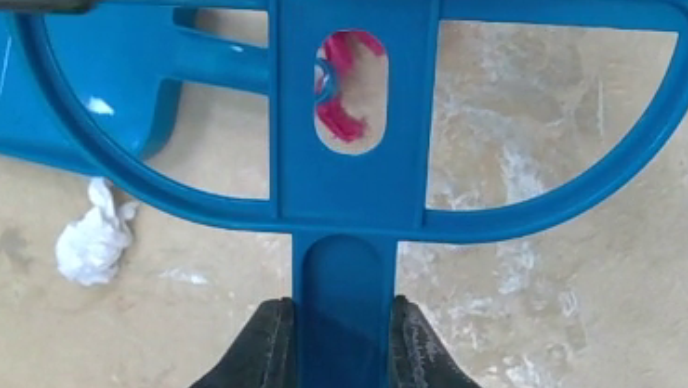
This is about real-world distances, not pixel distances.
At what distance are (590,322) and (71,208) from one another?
0.23m

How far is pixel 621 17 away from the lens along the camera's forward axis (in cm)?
12.0

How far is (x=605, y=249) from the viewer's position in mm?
294

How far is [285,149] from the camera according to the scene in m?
0.13

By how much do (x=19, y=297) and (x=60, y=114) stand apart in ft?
0.92

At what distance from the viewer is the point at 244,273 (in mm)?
342

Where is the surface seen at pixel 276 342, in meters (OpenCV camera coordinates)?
(-0.010, 0.022, 0.118)

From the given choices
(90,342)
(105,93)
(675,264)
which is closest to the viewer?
(675,264)

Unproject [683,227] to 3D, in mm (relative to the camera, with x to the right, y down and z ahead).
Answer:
(121, 12, 285)

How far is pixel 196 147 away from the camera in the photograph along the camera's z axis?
348 mm

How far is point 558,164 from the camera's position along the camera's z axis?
0.30 m

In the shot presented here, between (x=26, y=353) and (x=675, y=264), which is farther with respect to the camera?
(x=26, y=353)

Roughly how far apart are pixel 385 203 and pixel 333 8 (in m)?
0.03

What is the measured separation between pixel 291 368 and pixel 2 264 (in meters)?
0.31

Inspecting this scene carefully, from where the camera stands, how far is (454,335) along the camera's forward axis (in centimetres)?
31.3

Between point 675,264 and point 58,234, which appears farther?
point 58,234

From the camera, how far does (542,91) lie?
300 mm
